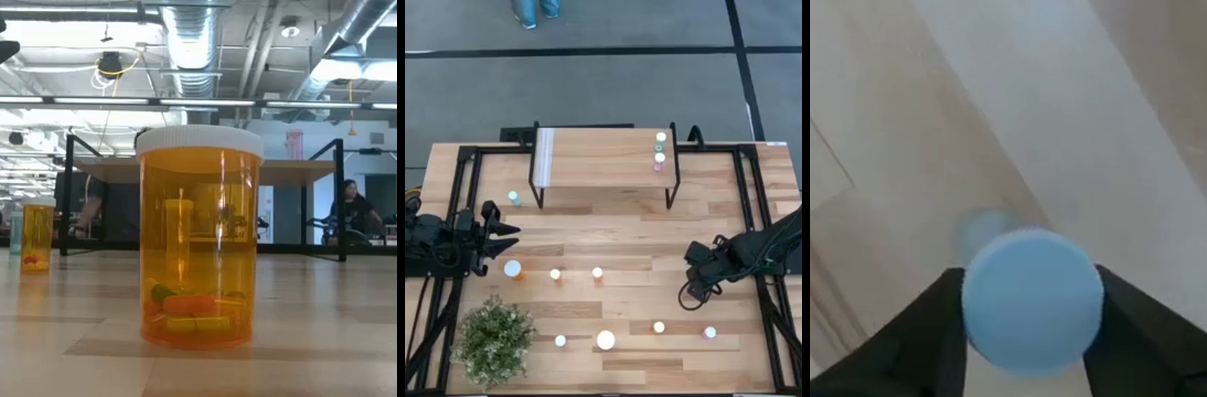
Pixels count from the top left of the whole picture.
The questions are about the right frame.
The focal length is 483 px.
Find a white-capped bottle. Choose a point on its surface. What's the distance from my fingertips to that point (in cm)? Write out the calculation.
Where the fingertips would meet: pixel (1022, 289), depth ≈ 10.9 cm
White-capped bottle: pixel (1030, 301), depth ≈ 8.5 cm
Ahead = object depth - fingertip depth = 8.5 - 10.9 = -2.4 cm
Right of the fingertips ≈ -0.1 cm
Down from the fingertips ≈ -0.2 cm
Straight-line distance = sqrt(ahead^2 + right^2 + down^2) = sqrt((-2.4)^2 + (-0.1)^2 + (-0.2)^2) = 2.4 cm
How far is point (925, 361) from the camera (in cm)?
6.5
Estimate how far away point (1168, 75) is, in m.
0.140
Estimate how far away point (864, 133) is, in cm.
14.4
